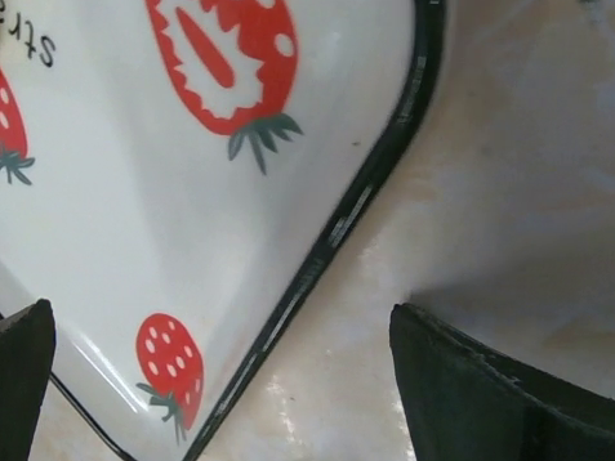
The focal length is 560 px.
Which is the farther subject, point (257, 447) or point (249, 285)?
point (257, 447)

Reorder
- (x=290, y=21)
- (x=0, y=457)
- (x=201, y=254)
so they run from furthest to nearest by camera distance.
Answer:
(x=201, y=254), (x=290, y=21), (x=0, y=457)

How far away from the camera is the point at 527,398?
0.090 meters

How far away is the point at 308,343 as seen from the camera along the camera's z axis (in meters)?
0.175

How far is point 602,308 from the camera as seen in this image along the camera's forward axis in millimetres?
124

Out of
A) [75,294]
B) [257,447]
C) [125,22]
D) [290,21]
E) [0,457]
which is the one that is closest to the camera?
[0,457]

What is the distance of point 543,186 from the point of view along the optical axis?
0.394 feet

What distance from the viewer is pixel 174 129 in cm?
16.6

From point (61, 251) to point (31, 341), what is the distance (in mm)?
123

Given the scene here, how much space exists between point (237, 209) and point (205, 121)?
27mm

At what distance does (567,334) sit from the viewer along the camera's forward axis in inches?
5.13

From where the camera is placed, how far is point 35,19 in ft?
0.594

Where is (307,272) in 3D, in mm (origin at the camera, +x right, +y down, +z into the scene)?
(-1, 12, 156)

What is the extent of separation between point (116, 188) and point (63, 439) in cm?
22.7

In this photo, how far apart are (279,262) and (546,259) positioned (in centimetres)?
7.1

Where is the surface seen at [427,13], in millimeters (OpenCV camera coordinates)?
(24, -44, 116)

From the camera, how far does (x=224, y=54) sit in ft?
0.475

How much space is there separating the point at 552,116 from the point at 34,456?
41.6cm

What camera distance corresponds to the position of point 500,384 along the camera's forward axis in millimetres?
95

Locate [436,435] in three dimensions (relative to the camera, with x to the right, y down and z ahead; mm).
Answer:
(26, 43, 120)

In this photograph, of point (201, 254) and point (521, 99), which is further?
point (201, 254)

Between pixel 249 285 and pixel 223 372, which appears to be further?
pixel 223 372

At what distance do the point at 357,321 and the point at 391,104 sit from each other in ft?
0.208
